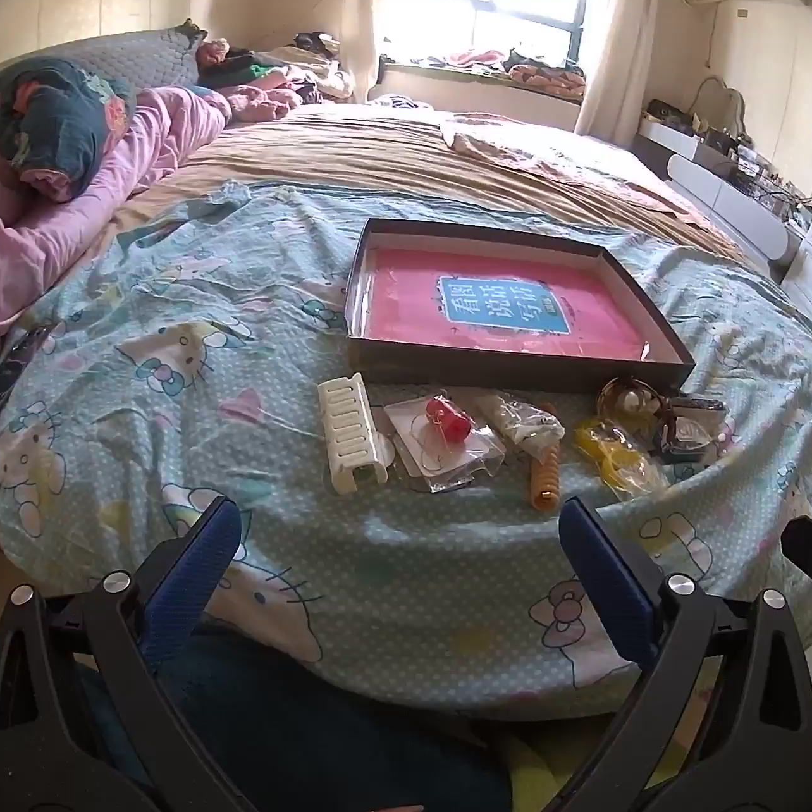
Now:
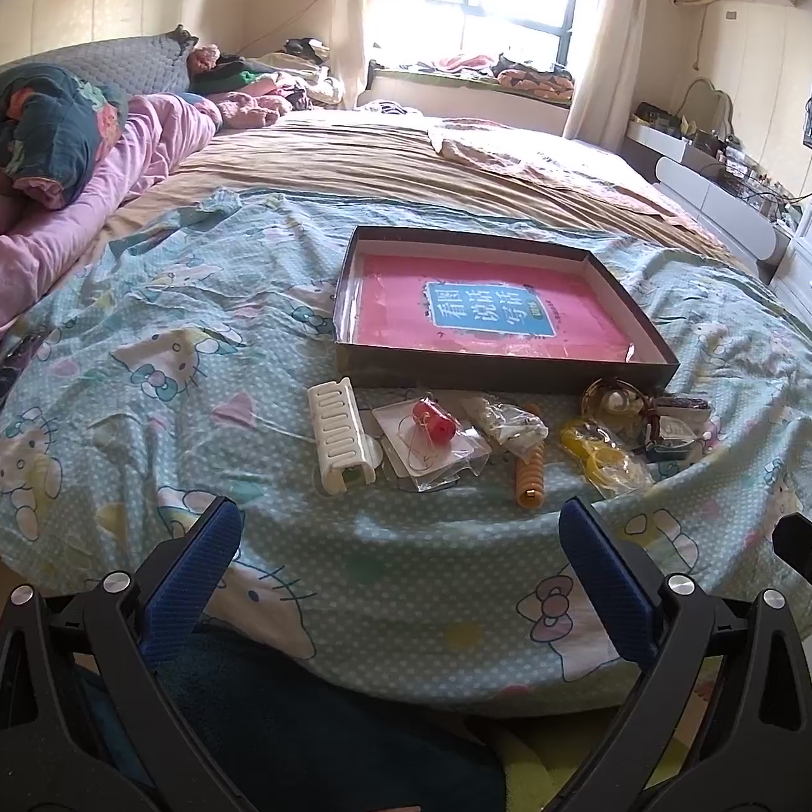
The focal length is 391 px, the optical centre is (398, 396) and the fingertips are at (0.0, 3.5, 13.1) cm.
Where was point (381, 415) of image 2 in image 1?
[393, 412]
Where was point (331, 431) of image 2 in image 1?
[342, 429]
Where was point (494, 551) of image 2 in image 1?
[507, 555]
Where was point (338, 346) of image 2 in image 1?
[349, 341]
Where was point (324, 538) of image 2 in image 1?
[333, 539]
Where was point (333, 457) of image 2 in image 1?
[344, 456]
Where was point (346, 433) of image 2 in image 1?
[357, 431]
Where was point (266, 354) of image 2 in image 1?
[275, 348]
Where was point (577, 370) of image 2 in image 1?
[592, 369]
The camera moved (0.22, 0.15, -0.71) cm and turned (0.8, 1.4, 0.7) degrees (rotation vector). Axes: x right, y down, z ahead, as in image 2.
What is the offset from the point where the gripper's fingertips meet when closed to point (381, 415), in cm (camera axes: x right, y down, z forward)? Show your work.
Match in image 1: (393, 412)
Lens distortion: small
Corrected for the turn = (393, 412) rotated by (-0.8, -1.4, -0.7) degrees = (384, 418)
Shift in x = 384 - 381 = 3 px, too small to triangulate
Depth by eye ~ 25.6 cm
Right of the camera = (x - centre x) * depth / focal length = (381 - 398) * 25.6 / 391 = -1.1 cm
Down from the camera = (y - centre y) * depth / focal length = (415 - 396) * 25.6 / 391 = 1.2 cm
From the fingertips = (right, down, depth) - fingertips = (-1.1, 1.2, 25.6) - (0.0, 3.5, 13.1) = (-1.1, -2.3, 12.5) cm
Is that point where the fingertips would close? no
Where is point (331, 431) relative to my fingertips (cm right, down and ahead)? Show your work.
Match in image 1: (342, 429)
Lens distortion: small
Corrected for the turn = (342, 429) rotated by (-0.8, -1.4, -0.7) degrees = (333, 435)
Shift in y = 435 - 431 = 4 px, too small to triangulate
Depth by eye ~ 21.1 cm
Right of the camera = (x - centre x) * depth / focal length = (331 - 398) * 21.1 / 391 = -3.6 cm
Down from the camera = (y - centre y) * depth / focal length = (431 - 396) * 21.1 / 391 = 1.9 cm
From the fingertips = (right, down, depth) - fingertips = (-3.6, 1.9, 21.1) - (0.0, 3.5, 13.1) = (-3.6, -1.6, 8.0) cm
Is that point where the fingertips would close? no
